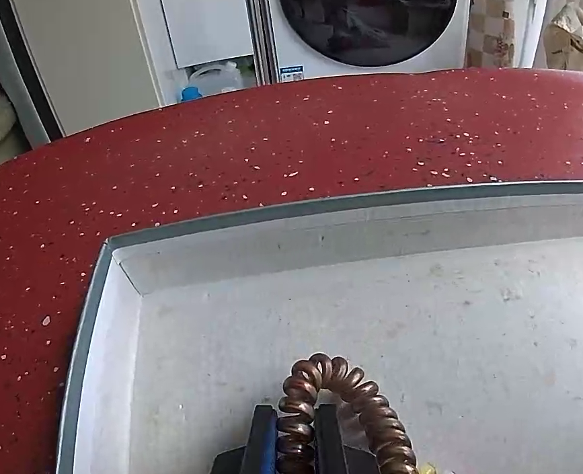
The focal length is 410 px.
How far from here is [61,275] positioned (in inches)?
7.72

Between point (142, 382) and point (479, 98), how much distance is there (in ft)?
0.987

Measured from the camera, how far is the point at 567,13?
71.5 centimetres

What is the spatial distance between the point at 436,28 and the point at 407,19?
0.309 ft

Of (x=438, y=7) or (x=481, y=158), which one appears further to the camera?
(x=438, y=7)

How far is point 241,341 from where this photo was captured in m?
0.152

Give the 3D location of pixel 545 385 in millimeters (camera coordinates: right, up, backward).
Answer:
(93, -50, -124)

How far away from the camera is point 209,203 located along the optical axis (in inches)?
8.64

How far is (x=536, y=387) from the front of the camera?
0.405 ft

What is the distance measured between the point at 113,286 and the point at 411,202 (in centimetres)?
12.0

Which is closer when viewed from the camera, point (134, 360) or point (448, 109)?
point (134, 360)

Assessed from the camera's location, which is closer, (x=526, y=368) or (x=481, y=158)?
(x=526, y=368)

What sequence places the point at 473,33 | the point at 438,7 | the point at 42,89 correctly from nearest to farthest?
the point at 42,89 → the point at 438,7 → the point at 473,33

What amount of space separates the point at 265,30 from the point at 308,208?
2.991 feet

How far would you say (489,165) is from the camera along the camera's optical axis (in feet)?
0.740

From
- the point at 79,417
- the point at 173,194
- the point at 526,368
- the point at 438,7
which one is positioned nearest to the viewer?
the point at 79,417

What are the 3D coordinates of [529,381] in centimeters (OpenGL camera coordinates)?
(8.7, -4.9, -12.6)

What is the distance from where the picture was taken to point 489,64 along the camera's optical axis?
3.890 feet

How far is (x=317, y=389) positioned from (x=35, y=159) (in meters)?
0.310

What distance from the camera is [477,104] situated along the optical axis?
0.926 feet

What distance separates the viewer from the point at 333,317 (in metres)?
0.155

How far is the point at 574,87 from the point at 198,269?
385 millimetres

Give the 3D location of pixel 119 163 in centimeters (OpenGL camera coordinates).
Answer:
(-11.8, 5.5, -26.7)
